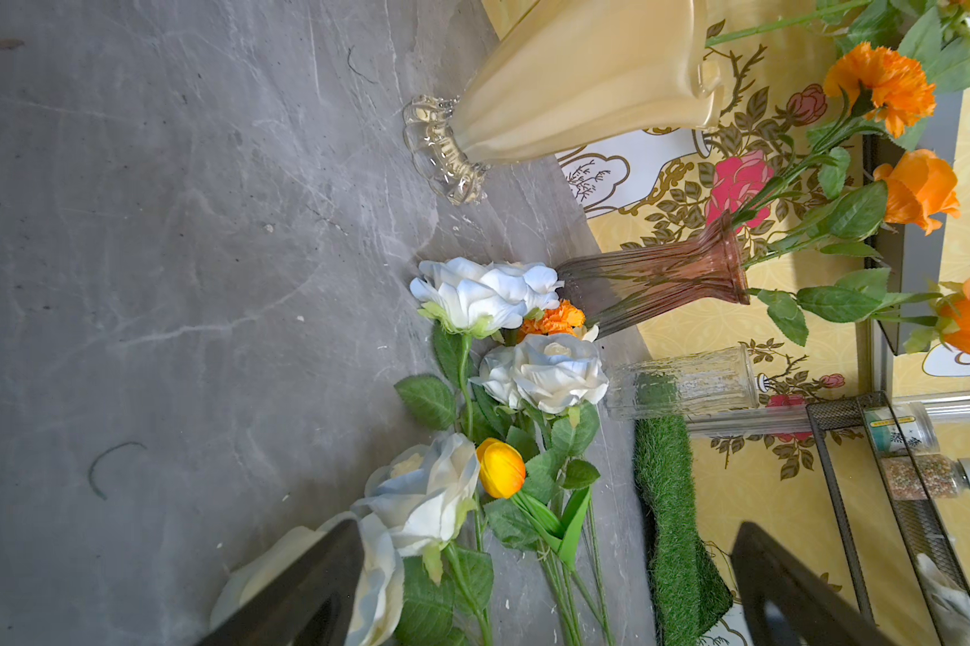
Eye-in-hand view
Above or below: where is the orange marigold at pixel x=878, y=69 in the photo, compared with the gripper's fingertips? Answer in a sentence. In the photo, the orange marigold at pixel x=878, y=69 is above the gripper's fingertips.
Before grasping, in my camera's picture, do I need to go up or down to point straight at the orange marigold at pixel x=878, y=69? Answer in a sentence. To aim directly at the orange marigold at pixel x=878, y=69, the end effector must shift, in its own camera frame, up.
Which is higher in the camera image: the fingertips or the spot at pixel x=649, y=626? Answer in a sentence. In the camera image, the fingertips appear higher than the spot at pixel x=649, y=626.
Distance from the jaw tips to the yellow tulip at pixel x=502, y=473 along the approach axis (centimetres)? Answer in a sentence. The fingertips would draw level with the yellow tulip at pixel x=502, y=473 after a forward move of 13.9cm.
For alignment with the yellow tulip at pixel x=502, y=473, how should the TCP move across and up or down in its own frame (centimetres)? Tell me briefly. Go 2.8cm to the left and 12.4cm down.
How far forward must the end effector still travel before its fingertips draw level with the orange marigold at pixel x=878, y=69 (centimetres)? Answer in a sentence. In the pointing direction, the distance still to close between the jaws and the orange marigold at pixel x=878, y=69 is 26.2cm.
